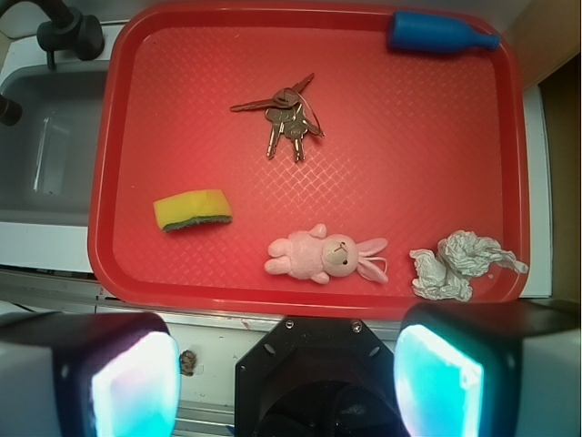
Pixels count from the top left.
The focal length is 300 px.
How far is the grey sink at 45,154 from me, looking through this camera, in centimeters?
31.6
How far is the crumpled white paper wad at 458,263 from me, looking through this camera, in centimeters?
25.5
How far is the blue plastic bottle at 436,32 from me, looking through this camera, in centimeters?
27.0
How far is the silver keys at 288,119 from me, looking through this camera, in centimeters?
28.6
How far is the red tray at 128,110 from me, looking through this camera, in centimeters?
30.5
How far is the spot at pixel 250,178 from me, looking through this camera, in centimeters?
29.0
